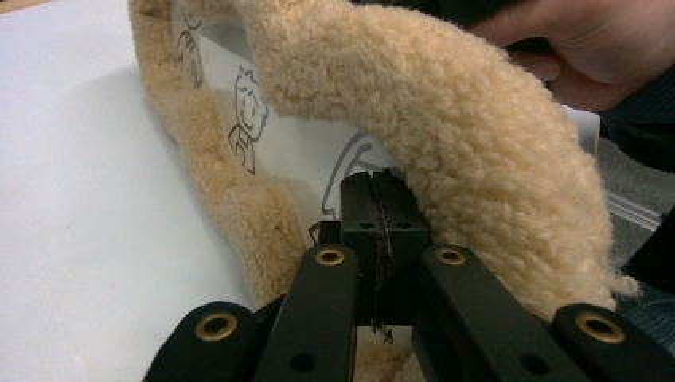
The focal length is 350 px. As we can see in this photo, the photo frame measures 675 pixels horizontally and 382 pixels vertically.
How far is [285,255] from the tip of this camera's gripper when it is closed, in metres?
0.040

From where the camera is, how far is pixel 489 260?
74 millimetres

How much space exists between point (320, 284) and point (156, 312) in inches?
4.85

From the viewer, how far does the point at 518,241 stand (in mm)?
70

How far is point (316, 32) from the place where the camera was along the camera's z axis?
0.089 m

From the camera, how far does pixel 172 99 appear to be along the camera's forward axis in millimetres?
203

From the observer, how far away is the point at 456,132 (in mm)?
74

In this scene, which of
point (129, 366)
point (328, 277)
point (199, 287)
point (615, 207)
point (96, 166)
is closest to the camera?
point (328, 277)

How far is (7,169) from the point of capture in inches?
7.89

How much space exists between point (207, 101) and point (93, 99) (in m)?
0.126

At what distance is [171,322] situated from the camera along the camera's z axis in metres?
0.150

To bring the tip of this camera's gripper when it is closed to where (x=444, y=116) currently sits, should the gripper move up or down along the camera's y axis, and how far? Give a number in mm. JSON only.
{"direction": "up", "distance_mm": 18}

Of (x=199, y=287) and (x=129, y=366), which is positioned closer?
(x=129, y=366)

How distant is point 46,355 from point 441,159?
16.9 centimetres

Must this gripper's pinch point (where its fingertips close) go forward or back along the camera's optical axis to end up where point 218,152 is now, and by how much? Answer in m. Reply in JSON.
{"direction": "forward", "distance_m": 0.070}

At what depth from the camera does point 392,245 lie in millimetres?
77

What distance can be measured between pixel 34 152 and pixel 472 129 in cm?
25.6

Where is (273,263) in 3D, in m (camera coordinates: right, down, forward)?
(-0.024, 0.027, 0.127)

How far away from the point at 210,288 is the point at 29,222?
0.106m

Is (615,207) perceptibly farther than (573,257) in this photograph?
Yes

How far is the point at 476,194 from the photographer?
0.243 ft

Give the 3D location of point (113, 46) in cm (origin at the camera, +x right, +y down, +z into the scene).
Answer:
(-19.8, -12.8, 30.4)

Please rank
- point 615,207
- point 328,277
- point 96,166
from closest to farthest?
point 328,277
point 96,166
point 615,207

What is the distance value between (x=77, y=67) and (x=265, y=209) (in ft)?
0.850

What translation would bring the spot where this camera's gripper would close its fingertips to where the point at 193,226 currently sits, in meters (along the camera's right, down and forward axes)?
(-0.087, 0.017, 0.073)

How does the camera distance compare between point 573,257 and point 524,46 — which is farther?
point 524,46

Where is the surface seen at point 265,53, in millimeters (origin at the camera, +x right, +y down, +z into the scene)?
(-21, -40, 100)
